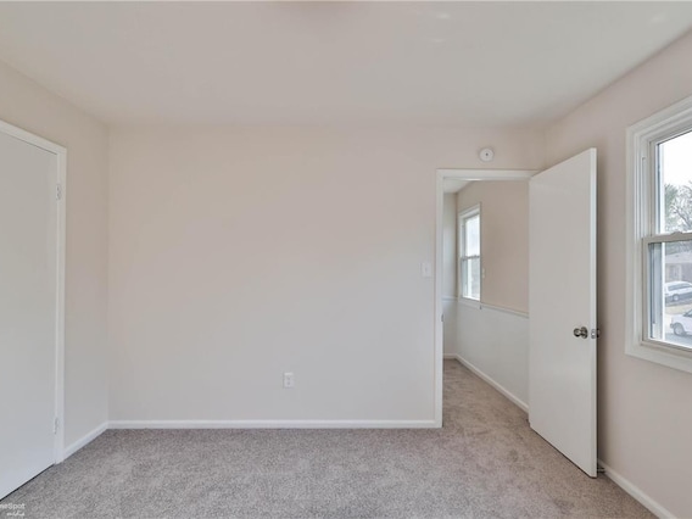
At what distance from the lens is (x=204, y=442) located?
261 cm

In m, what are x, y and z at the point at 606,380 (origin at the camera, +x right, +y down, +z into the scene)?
(1.64, 0.76, 2.16)

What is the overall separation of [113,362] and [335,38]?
286cm

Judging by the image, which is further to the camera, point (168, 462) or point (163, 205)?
point (163, 205)

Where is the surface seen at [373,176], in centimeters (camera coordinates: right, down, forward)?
(23, -68, 287)

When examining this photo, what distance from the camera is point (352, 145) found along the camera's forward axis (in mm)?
2869

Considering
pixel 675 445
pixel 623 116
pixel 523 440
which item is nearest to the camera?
pixel 675 445

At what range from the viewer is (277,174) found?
9.43 feet

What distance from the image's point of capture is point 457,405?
3.25m

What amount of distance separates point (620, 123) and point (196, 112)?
9.23ft

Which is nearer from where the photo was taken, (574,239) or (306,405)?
(574,239)

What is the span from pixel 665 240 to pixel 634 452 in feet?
3.94

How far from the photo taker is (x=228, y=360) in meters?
2.87

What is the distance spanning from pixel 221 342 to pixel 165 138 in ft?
5.60

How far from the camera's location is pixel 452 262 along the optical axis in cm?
508

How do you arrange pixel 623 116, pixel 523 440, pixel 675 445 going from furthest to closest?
pixel 523 440 → pixel 623 116 → pixel 675 445

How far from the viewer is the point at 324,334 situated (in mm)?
2865

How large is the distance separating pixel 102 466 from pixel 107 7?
2597 mm

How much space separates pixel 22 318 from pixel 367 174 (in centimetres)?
243

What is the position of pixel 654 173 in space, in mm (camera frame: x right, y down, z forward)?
(1700, -473, 1876)

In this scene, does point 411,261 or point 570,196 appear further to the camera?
point 411,261

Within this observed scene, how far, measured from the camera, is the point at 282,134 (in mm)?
2879

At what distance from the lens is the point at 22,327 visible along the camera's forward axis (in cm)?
213
